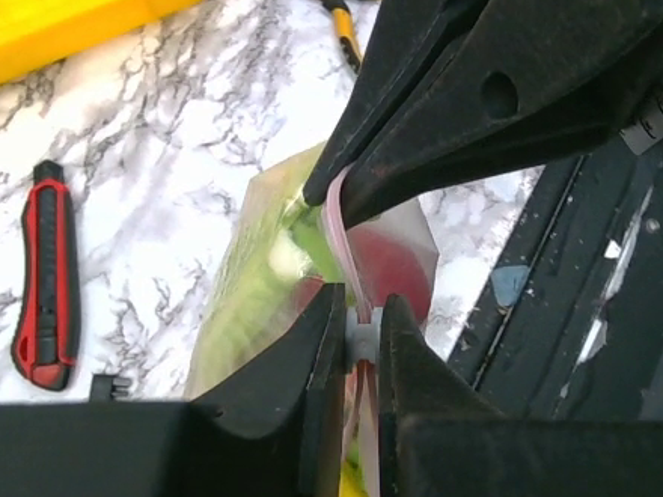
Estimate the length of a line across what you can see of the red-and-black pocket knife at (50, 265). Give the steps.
Physical size ≈ 15.5 cm
Endpoints: (41, 388), (59, 166)
Size in the image = sqrt((59 - 41)^2 + (388 - 166)^2) = 223 px
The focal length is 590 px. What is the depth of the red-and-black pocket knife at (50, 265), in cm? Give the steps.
Depth = focal length * physical size / size in the image = 590 * 15.5 / 223 = 41.0 cm
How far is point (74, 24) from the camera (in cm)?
41.5
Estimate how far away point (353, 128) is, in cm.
13.7
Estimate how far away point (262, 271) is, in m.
0.18
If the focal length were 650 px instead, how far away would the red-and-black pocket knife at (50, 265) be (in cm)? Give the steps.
Depth = focal length * physical size / size in the image = 650 * 15.5 / 223 = 45.2 cm
